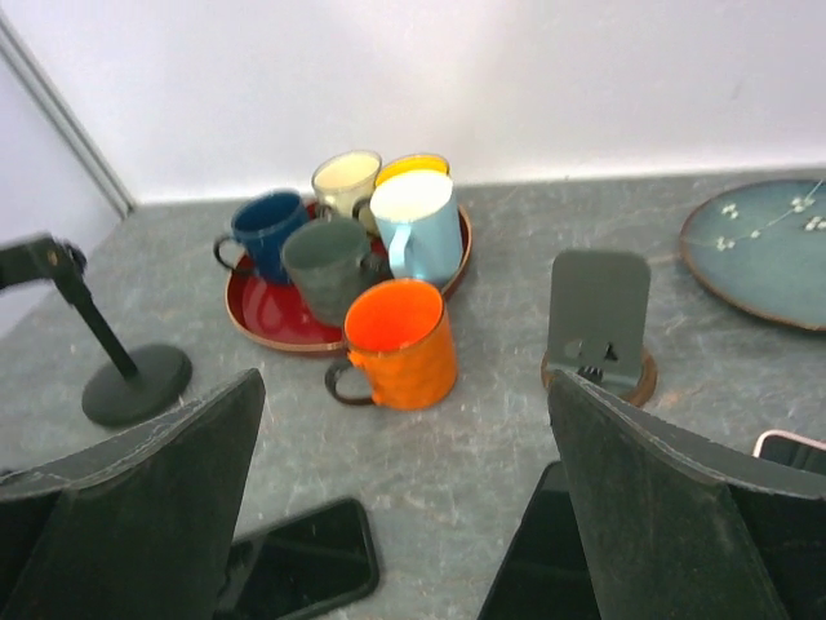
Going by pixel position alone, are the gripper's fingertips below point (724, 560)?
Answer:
No
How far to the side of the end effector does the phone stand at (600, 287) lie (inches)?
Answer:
5.5in to the right
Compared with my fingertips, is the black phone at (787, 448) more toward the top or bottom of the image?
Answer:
Bottom
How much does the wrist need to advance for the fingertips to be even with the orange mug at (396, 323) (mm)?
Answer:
218mm
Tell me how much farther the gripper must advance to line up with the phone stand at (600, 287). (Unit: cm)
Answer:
16.6cm
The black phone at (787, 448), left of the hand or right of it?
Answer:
Right
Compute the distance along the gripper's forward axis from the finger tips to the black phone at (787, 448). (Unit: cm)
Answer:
6.9cm
